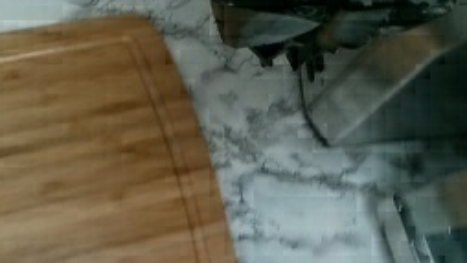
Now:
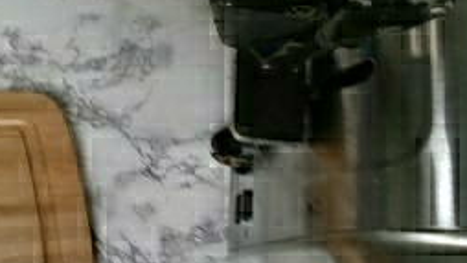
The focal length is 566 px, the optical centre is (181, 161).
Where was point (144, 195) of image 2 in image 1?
[226, 86]
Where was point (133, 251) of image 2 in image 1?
[227, 130]
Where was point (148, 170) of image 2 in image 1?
[225, 66]
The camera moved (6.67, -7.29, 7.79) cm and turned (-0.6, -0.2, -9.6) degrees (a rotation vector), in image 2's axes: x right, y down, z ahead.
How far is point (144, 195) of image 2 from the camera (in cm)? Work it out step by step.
In image 1: (226, 86)
Lens distortion: small
Corrected for the turn = (226, 86) rotated by (0.6, 0.2, 9.6) degrees = (240, 89)
Shift in y = 89 - 195 = -106 px
Pixels from centre = 89 - 161 = -72 px
Depth = (focal length · move down - pixels from centre · move ahead) / shift = (566 · (-7.29) - (-72) · 7.79) / (-106) = (-4126.14 - (-560.88)) / (-106) = -3565.26 / (-106) = 33.6 cm
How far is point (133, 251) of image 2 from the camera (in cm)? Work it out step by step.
In image 1: (227, 130)
Lens distortion: small
Corrected for the turn = (227, 130) rotated by (0.6, 0.2, 9.6) degrees = (234, 132)
Shift in y = 132 - 251 = -119 px
Pixels from centre = 132 - 161 = -29 px
Depth = (focal length · move down - pixels from centre · move ahead) / shift = (566 · (-7.29) - (-29) · 7.79) / (-119) = (-4126.14 - (-225.91)) / (-119) = -3900.23 / (-119) = 32.8 cm
